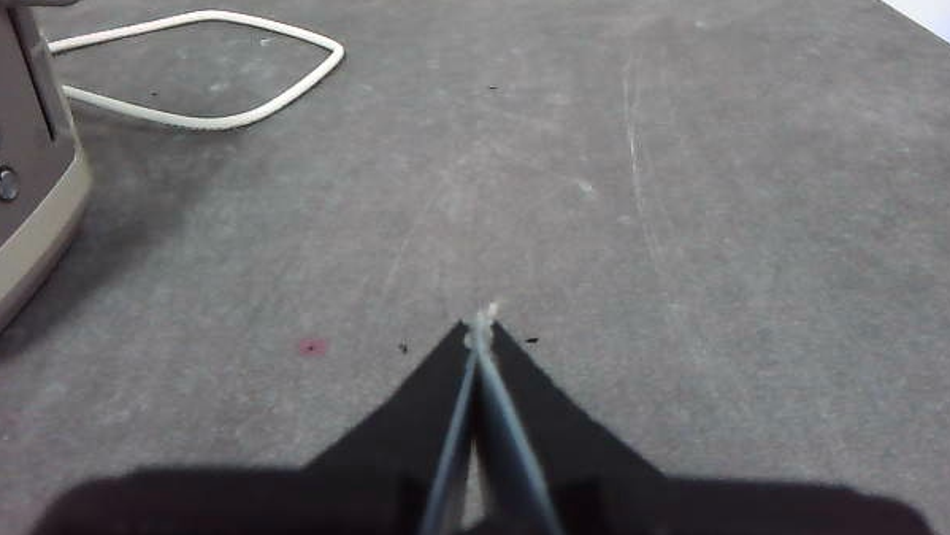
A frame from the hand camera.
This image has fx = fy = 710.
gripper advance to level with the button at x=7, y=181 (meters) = 0.138
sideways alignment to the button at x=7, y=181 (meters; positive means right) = -0.180
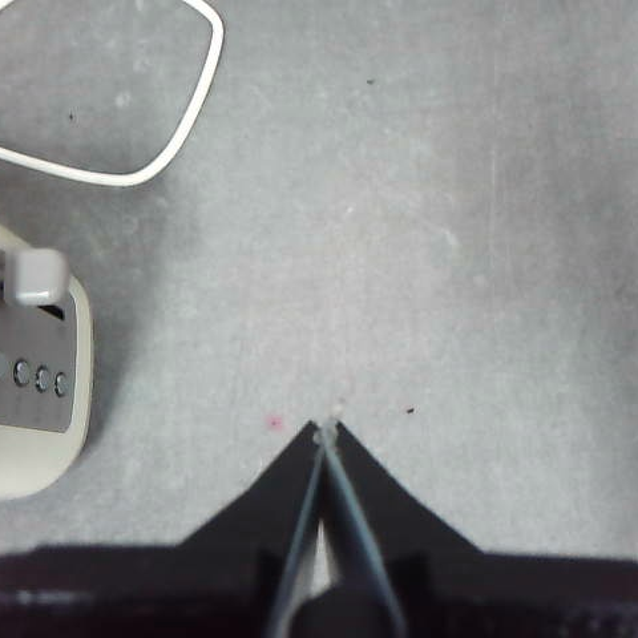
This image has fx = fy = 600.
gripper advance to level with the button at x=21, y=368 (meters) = 0.151
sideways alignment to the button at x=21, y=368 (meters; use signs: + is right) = -0.153
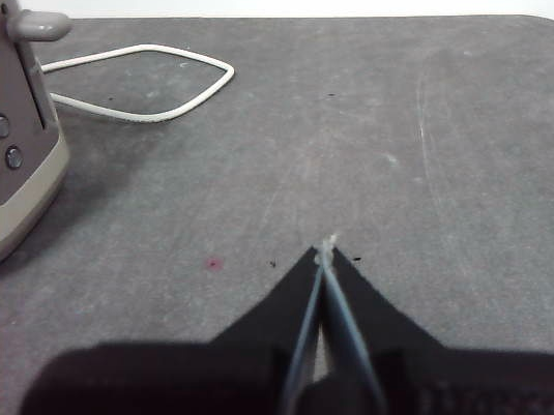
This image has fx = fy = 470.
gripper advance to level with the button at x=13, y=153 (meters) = 0.138
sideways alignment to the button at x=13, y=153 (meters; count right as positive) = -0.182
